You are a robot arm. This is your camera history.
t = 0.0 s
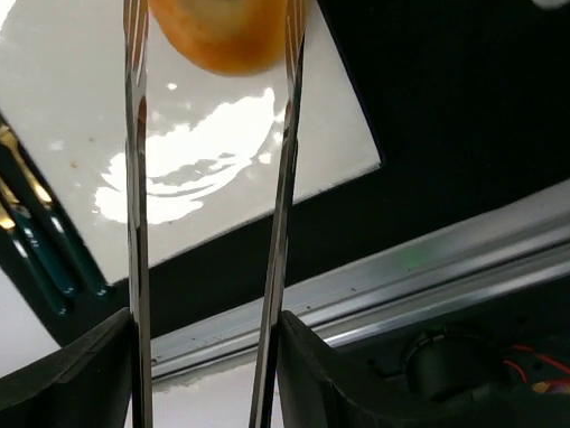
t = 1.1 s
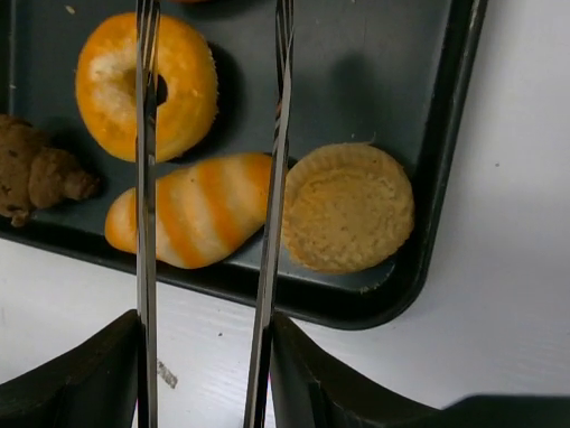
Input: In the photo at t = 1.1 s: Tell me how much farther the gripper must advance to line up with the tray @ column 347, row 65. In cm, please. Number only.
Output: 14.7
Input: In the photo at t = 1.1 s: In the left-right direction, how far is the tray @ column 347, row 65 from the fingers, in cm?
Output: 7.1 to the right
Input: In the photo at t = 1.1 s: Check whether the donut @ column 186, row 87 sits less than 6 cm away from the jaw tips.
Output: no
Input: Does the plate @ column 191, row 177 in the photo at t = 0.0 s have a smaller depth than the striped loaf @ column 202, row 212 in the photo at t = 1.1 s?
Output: no
